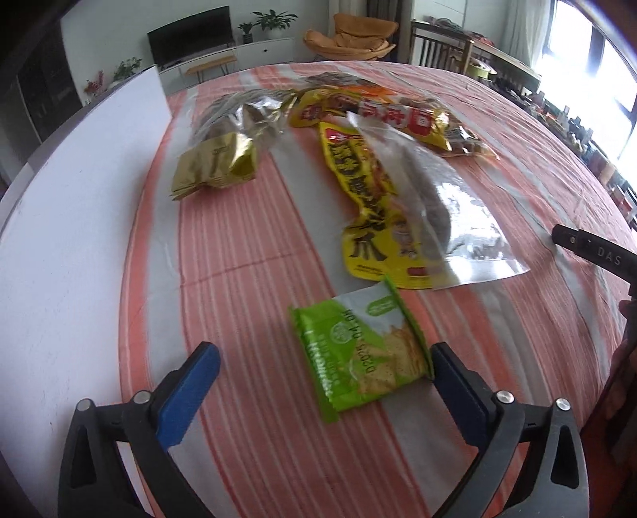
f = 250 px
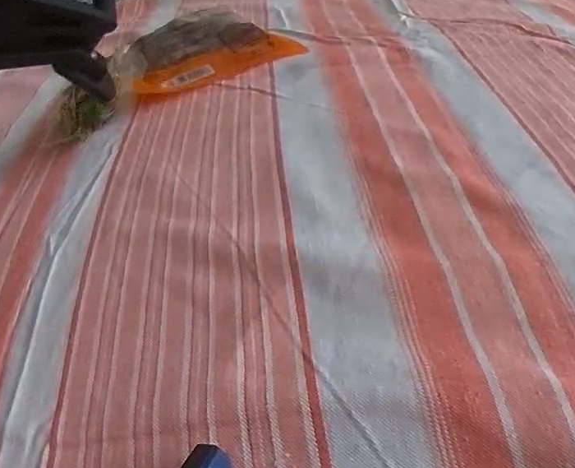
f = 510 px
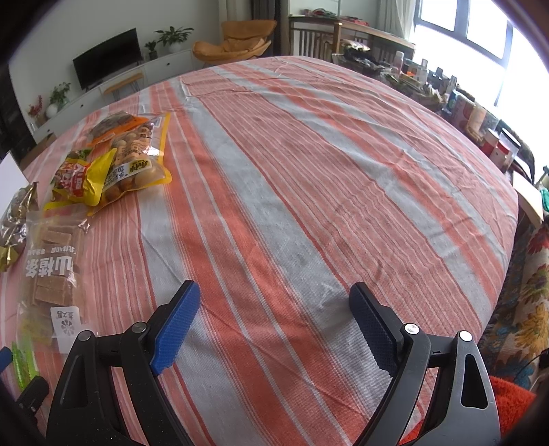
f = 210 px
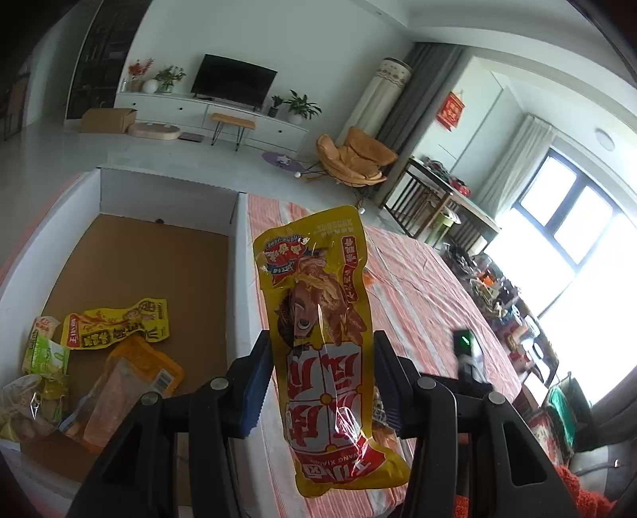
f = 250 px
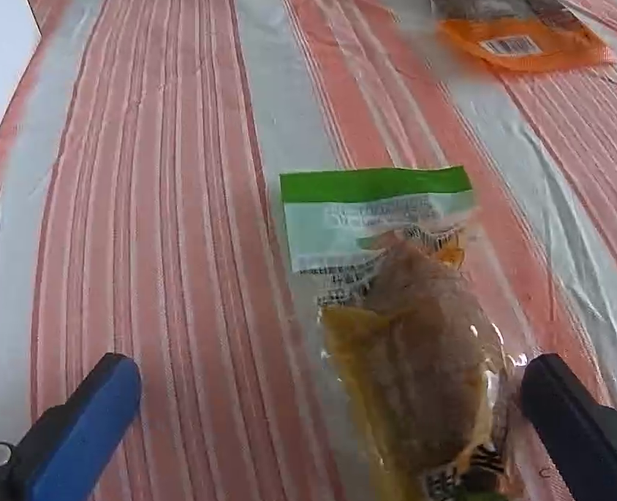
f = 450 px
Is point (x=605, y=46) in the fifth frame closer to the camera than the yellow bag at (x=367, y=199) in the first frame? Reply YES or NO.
NO
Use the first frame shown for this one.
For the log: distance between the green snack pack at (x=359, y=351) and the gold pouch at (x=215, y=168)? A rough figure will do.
14cm
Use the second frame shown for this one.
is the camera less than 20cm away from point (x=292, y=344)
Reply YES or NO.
YES
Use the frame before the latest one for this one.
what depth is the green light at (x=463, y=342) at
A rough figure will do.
27cm
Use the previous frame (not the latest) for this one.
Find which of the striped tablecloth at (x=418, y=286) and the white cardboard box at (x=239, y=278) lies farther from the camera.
the striped tablecloth
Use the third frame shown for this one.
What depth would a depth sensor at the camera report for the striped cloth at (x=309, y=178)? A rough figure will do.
17cm
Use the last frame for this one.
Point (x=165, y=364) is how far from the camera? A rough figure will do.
12cm
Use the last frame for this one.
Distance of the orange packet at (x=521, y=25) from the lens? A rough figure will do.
19cm
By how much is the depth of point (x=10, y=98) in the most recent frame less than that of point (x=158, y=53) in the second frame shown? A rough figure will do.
13cm
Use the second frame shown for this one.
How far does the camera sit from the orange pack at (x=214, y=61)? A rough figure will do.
30cm
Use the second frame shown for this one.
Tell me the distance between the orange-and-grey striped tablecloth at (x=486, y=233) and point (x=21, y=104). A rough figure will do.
36cm
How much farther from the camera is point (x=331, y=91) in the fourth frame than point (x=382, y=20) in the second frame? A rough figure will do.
198cm
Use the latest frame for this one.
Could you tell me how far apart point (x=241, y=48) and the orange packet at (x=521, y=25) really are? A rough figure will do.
14cm
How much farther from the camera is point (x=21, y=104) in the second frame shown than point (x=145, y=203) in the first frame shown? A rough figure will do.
19cm
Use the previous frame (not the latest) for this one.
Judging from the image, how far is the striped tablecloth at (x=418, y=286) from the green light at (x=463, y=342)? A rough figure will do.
41cm
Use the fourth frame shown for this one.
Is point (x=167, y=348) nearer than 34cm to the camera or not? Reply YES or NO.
YES
